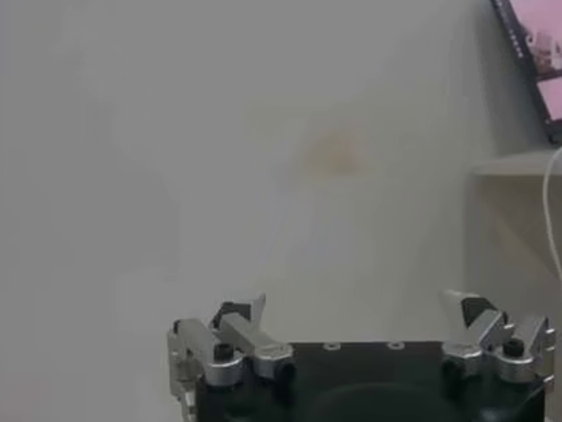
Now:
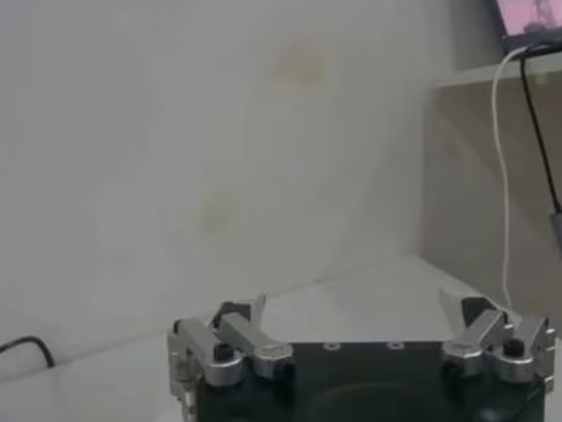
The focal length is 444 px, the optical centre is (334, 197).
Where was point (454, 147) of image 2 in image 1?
[497, 234]
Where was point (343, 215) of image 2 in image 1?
[380, 313]
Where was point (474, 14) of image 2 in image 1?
[512, 95]
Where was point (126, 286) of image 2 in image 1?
[147, 400]
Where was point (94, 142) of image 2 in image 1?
[118, 248]
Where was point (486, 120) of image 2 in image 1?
[530, 204]
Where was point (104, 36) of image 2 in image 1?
[132, 141]
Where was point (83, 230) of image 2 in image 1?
[105, 341]
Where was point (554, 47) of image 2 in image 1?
out of view
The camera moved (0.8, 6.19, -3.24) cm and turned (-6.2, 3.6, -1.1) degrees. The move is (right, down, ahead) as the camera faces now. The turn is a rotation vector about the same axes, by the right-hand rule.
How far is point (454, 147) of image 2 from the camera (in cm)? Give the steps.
Match in image 1: (497, 234)
Lens distortion: small
Without the rotation = (497, 234) rotated by (6.2, -3.6, 1.1) degrees = (465, 188)
Disparity in y = 188 - 147 = 41 px
Pixels from centre = 188 - 197 = -9 px
Depth = (focal length * move down - pixels from centre * move ahead) / disparity = (444 * 6.19 - (-9) * (-3.24)) / 41 = (2748.36 - 29.16) / 41 = 2719.2 / 41 = 66.3 cm
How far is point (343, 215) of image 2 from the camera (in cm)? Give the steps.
Match in image 1: (380, 313)
Lens distortion: small
Without the rotation = (380, 313) rotated by (6.2, -3.6, 1.1) degrees = (350, 263)
Disparity in y = 263 - 215 = 48 px
Pixels from centre = 263 - 197 = 66 px
Depth = (focal length * move down - pixels from centre * move ahead) / disparity = (444 * 6.19 - 66 * (-3.24)) / 48 = (2748.36 - (-213.84)) / 48 = 2962.2 / 48 = 61.7 cm
